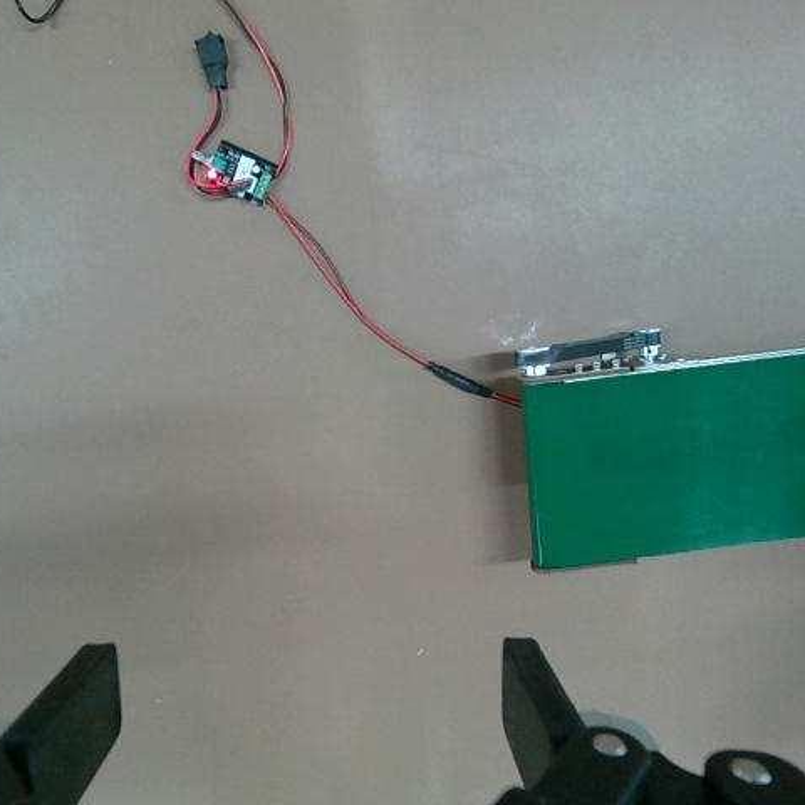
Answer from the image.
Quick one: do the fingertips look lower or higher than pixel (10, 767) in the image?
higher
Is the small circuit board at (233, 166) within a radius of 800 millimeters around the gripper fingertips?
yep
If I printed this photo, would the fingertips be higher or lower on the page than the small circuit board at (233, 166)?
lower
